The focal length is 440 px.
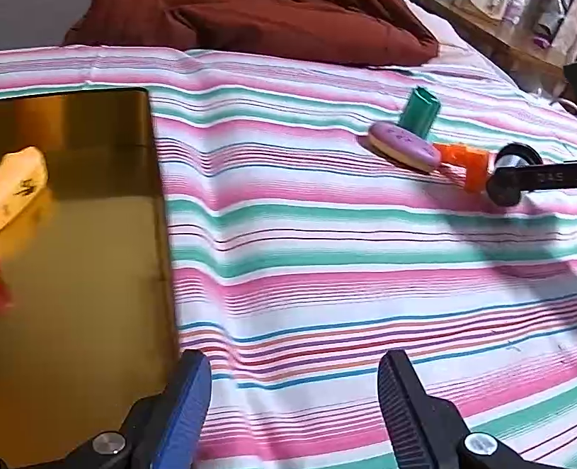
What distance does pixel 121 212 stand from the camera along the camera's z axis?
0.27 metres

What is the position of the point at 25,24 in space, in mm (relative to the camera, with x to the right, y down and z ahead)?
(-595, -478, 775)

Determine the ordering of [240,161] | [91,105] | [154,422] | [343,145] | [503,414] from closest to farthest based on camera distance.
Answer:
1. [154,422]
2. [503,414]
3. [91,105]
4. [240,161]
5. [343,145]

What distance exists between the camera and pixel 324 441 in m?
0.19

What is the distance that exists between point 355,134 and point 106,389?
0.32 m

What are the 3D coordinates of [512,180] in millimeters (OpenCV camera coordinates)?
(185, -45, 326)

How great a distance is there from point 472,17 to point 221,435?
1.34 meters

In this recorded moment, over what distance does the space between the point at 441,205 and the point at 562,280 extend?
12.8 centimetres

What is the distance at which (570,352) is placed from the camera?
10.21 inches

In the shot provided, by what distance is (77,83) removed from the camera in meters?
0.38

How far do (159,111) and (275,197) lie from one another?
0.14 metres

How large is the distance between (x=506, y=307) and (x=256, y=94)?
0.30 meters

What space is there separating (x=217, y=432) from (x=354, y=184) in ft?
0.74

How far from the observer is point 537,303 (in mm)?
291

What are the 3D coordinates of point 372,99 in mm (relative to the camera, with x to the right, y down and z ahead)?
(98, -158, 487)

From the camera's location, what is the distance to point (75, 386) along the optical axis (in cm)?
17.9

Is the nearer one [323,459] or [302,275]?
[323,459]

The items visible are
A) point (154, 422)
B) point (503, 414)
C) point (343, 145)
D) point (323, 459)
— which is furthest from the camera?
point (343, 145)

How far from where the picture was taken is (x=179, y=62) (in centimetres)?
45.2

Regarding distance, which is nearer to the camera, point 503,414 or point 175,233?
point 503,414

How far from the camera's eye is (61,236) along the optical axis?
0.24 metres

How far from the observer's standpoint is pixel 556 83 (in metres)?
1.13

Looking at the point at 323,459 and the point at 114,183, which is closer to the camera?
the point at 323,459
